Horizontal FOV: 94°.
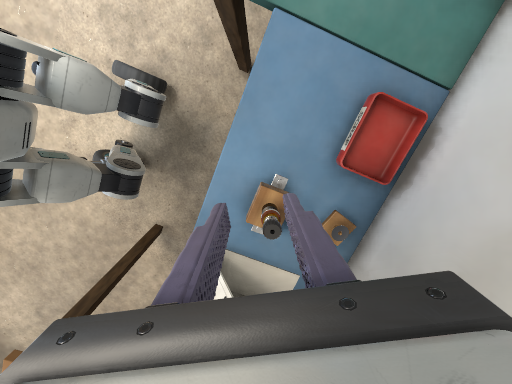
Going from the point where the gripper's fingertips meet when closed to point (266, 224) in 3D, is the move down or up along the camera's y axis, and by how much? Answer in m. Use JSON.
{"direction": "down", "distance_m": 0.027}

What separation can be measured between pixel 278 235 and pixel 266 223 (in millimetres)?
23

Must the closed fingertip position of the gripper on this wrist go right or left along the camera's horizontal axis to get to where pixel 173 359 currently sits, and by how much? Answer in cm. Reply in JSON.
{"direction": "left", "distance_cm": 2.1}

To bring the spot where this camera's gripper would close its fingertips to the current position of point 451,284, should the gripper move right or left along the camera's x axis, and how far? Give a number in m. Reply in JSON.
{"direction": "right", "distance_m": 0.055}

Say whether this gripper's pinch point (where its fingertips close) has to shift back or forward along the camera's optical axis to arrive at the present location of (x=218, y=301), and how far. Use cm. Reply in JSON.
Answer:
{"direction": "back", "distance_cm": 13.3}

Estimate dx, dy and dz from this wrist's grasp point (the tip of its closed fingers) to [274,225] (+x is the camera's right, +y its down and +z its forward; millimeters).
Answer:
(24, 28, 109)

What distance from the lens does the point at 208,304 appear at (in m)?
0.07

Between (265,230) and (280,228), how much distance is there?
2.0cm

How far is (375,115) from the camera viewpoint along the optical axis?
373mm

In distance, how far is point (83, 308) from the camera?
729mm

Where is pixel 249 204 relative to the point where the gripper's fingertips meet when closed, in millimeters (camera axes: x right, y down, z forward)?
(-12, 6, 214)

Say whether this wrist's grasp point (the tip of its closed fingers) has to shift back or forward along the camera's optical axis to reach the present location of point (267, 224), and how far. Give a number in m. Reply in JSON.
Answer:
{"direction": "forward", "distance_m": 0.110}

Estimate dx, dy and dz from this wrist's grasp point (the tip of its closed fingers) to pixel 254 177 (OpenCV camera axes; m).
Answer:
(-0.003, -0.042, 0.200)

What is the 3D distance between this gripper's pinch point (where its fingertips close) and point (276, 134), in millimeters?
213

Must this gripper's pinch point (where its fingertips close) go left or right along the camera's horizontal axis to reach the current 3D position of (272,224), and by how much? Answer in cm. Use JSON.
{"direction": "right", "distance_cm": 2.2}

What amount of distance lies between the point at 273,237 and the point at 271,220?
23 millimetres

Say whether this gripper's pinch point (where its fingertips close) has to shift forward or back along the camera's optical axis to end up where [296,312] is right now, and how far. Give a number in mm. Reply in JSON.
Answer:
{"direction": "back", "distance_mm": 142}

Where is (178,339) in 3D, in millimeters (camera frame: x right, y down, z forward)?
(-21, 39, 63)

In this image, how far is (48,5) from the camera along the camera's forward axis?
1.02 meters

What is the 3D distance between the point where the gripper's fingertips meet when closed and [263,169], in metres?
0.20
